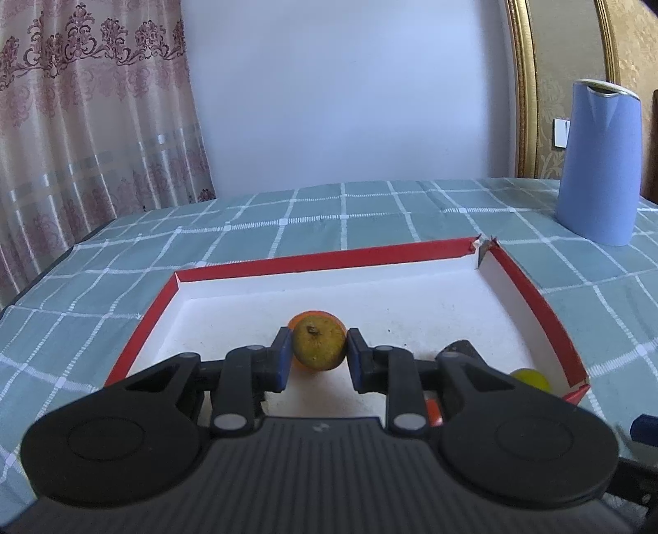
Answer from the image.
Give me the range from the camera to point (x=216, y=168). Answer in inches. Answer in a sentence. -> The estimated depth of point (x=216, y=168) from the camera is 48.3 in.
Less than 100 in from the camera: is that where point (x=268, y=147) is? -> yes
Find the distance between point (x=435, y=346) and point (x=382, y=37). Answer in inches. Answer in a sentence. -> Point (x=435, y=346) and point (x=382, y=37) sit about 38.9 in from each other.
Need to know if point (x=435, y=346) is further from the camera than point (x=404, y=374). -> yes
